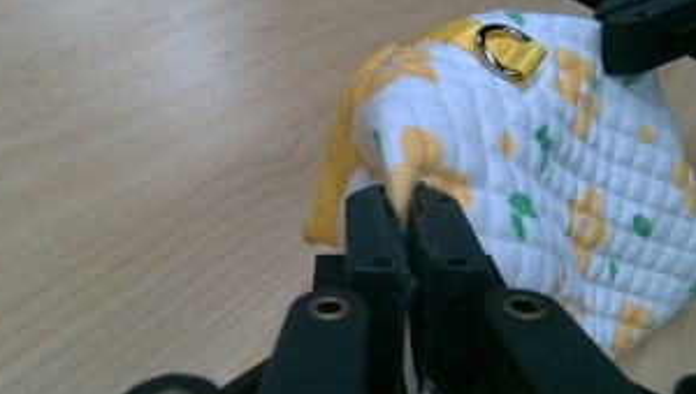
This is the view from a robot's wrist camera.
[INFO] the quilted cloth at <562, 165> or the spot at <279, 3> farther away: The spot at <279, 3>.
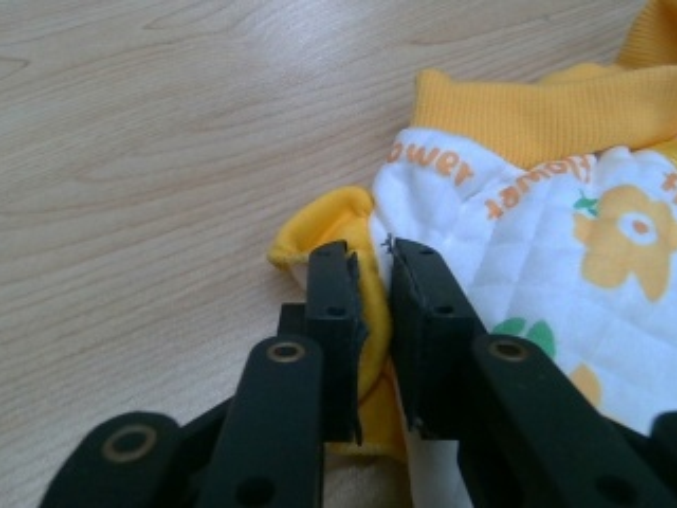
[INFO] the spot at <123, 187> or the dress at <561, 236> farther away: The spot at <123, 187>.
